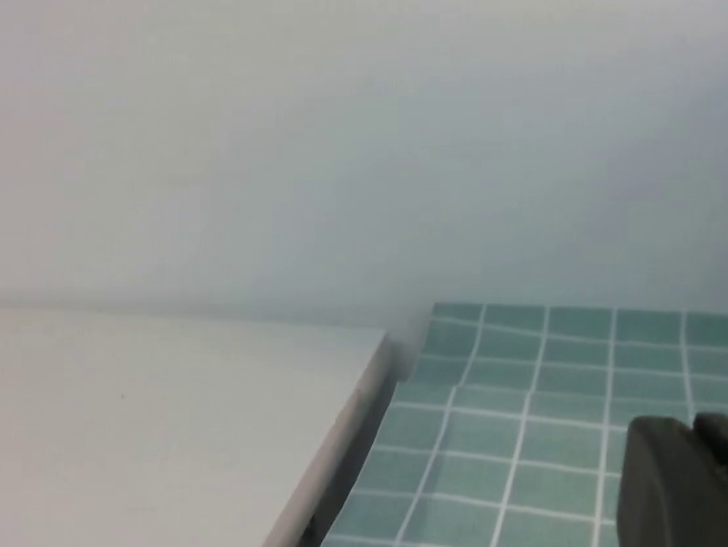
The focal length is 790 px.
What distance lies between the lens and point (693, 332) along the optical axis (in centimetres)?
51.1

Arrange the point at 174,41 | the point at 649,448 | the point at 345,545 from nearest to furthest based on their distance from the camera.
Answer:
the point at 649,448
the point at 345,545
the point at 174,41

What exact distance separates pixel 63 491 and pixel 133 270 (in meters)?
0.220

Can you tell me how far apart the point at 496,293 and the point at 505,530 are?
210mm

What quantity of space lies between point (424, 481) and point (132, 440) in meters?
0.176

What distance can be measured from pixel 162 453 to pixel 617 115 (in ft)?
1.083

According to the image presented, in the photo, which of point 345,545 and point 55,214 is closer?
point 345,545

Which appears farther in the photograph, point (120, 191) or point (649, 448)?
point (120, 191)

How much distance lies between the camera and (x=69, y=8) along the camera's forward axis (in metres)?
0.532

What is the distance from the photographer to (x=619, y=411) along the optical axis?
445mm

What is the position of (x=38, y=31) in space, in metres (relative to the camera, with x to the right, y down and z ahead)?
(-0.220, -0.163, 0.545)

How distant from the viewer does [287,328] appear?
0.579 metres

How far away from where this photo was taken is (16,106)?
57.5 cm

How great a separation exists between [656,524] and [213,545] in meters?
0.319

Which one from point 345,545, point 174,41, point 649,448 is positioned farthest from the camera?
point 174,41

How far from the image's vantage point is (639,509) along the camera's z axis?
0.105 metres

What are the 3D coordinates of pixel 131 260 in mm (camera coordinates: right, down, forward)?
(-178, -10, 612)

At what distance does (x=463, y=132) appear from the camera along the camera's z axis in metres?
0.500

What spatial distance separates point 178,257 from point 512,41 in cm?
29.0

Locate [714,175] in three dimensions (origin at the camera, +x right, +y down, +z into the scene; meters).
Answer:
(0.210, -0.059, 0.476)

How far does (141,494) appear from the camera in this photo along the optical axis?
1.382ft

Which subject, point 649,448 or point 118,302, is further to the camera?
point 118,302

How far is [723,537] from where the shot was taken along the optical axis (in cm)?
8.0
